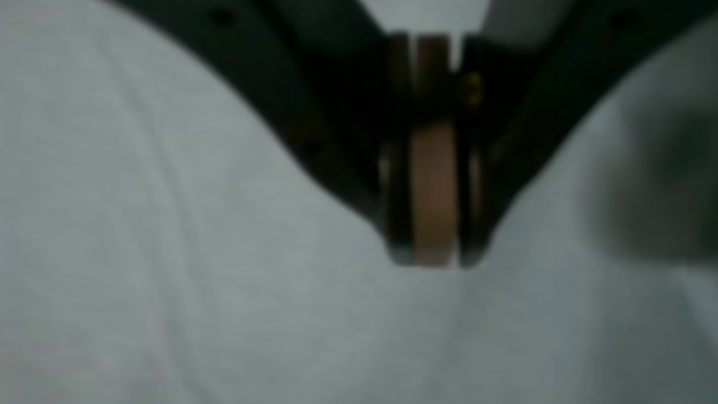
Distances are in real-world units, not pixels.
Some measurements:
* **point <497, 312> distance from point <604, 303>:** 0.032 m
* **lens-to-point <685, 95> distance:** 0.150 m
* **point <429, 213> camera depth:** 0.095 m
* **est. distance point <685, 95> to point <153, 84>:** 0.164 m
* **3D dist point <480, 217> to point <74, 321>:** 0.156 m
